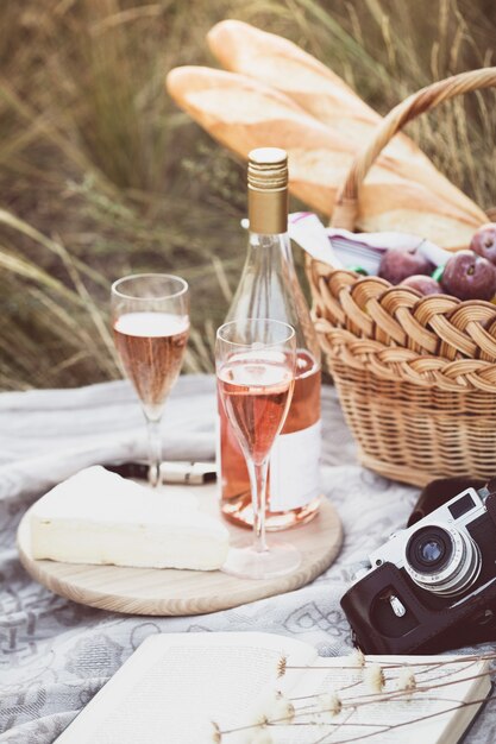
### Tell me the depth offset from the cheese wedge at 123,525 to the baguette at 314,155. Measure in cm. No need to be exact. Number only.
22

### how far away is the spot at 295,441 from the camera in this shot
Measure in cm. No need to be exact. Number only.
136

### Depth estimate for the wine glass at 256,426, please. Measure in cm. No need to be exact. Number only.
126

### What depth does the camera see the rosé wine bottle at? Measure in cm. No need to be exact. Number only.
143

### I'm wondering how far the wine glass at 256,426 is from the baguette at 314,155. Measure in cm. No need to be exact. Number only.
37

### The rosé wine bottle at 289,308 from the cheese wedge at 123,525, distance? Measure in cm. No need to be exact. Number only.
23

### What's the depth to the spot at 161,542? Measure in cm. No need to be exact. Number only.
133

